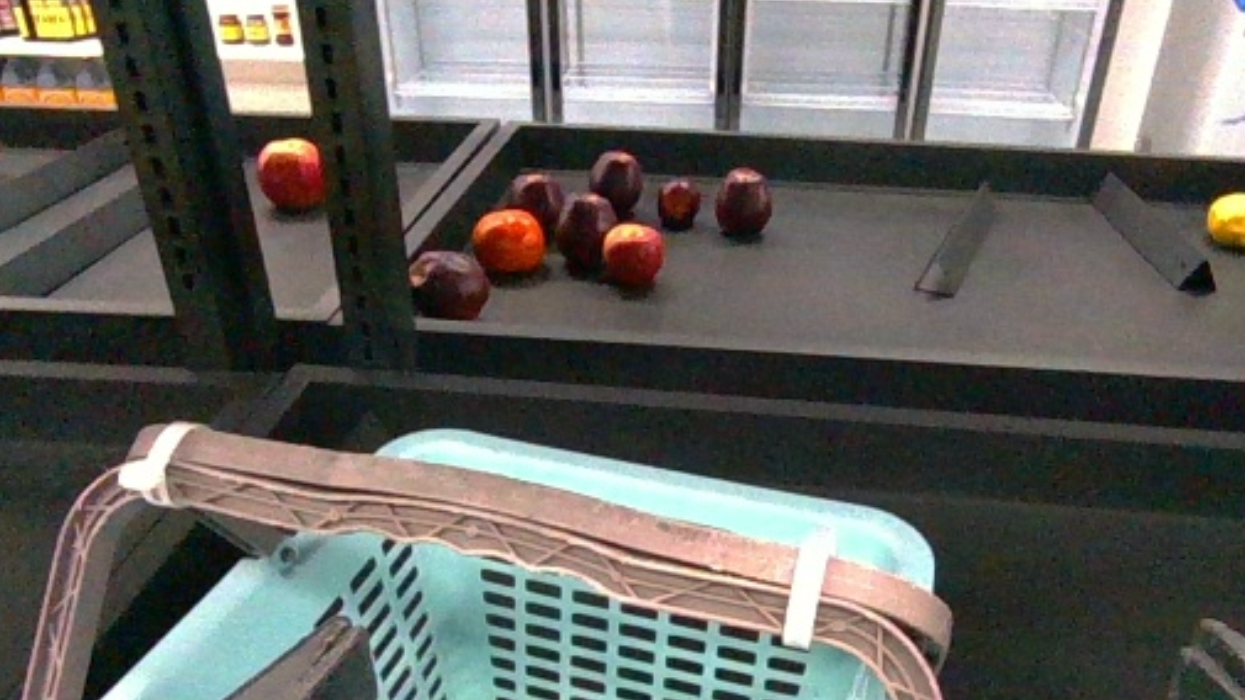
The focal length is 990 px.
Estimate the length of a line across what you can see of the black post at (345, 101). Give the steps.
Actual span ≈ 5.6 cm
Edge pixels: (314, 106), (385, 97)
Apparent span = √((385 - 314)² + (106 - 97)²) = 72 px
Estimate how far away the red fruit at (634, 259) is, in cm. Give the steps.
Actual span ≈ 7.4 cm
Edge pixels: (634, 225), (634, 287)
Apparent span = 287 - 225 = 62 px
Distance = focal length · actual span / apparent span = 990 · 7.4 / 62 = 118.2 cm
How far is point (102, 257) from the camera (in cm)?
137.6
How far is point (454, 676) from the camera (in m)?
0.58
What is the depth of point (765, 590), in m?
0.27
